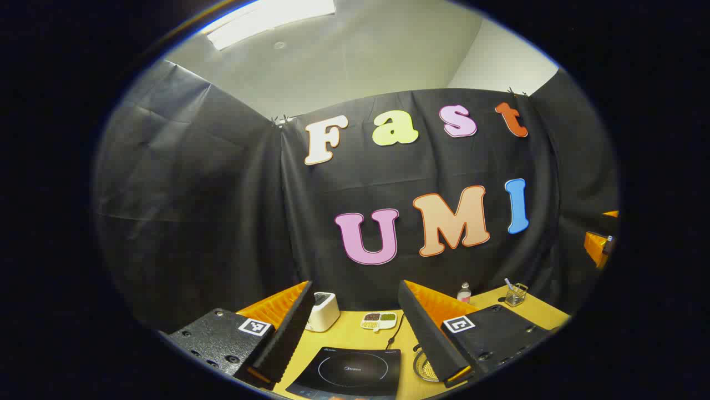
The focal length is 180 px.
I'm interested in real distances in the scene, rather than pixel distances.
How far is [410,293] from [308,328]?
67.8 cm

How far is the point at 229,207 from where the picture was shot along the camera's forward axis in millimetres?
559

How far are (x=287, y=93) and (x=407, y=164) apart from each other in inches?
61.02

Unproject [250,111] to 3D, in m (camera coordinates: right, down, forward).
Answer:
(-0.554, -0.553, 0.701)

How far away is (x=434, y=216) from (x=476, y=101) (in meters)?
0.780

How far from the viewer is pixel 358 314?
712 mm

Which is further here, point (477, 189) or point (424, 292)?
point (477, 189)

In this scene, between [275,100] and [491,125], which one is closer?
[491,125]

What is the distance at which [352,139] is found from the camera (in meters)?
0.825

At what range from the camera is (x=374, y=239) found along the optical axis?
77.7 centimetres

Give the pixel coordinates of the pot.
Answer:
(424, 366)

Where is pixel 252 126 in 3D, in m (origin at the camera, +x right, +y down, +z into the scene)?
(-0.526, -0.447, 0.718)

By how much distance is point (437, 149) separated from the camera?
27.51 inches

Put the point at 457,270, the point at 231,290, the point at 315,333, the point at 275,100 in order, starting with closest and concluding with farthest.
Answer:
1. the point at 231,290
2. the point at 315,333
3. the point at 457,270
4. the point at 275,100

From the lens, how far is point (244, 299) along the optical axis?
0.489 meters

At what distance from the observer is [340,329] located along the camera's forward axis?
585 millimetres

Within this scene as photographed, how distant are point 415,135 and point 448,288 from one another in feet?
2.730

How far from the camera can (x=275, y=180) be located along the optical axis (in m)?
0.873
